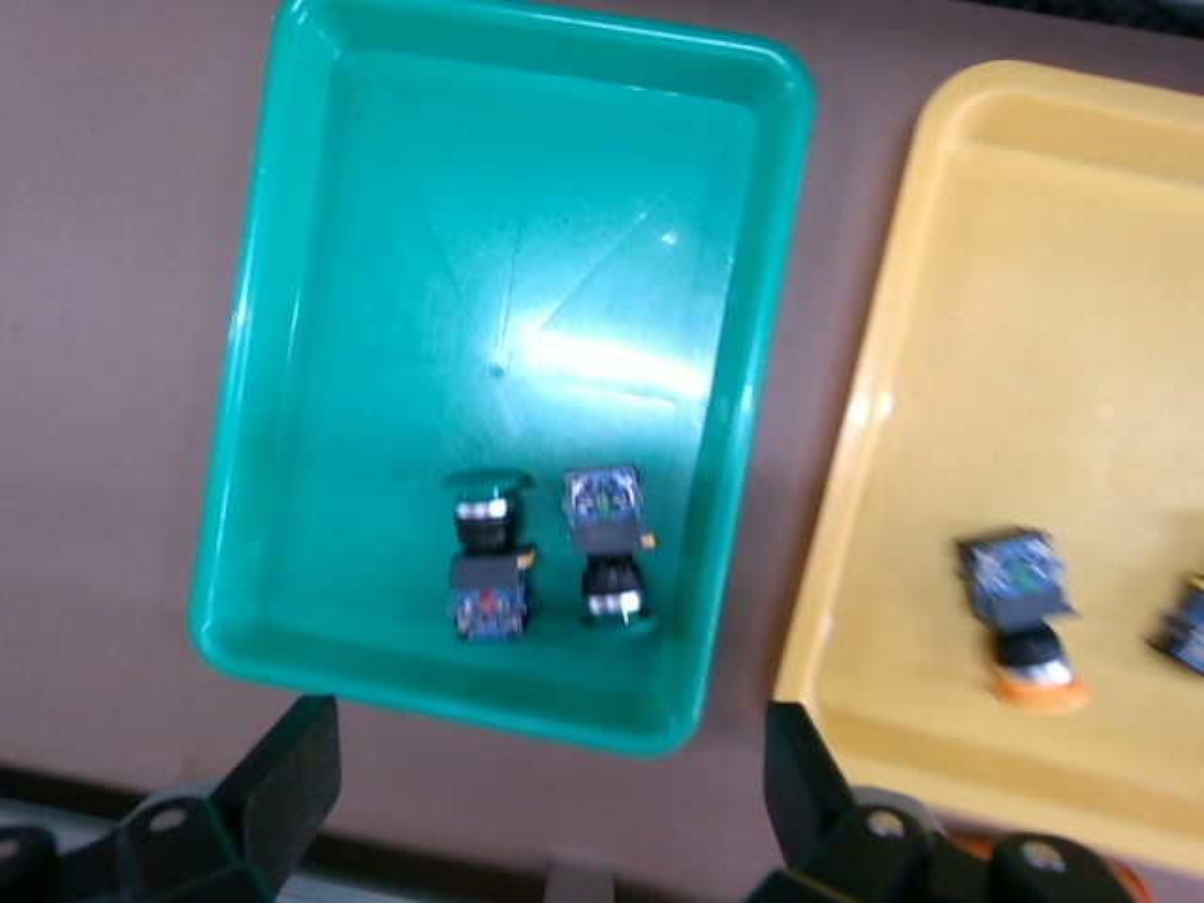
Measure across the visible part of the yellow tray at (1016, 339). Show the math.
Physical size ≈ 34.4 cm
Edges: (988, 64), (988, 824)
Size in the image = 824 − 64 = 760 px
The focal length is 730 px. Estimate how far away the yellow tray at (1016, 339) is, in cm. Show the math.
Distance = focal length × physical size ÷ size in the image = 730 × 34.4 ÷ 760 = 33.0 cm
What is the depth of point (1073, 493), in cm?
34.8
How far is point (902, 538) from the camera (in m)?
0.354
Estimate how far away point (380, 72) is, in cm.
35.4
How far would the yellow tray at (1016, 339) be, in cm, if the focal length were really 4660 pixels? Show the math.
Distance = focal length × physical size ÷ size in the image = 4660 × 34.4 ÷ 760 = 210.9 cm
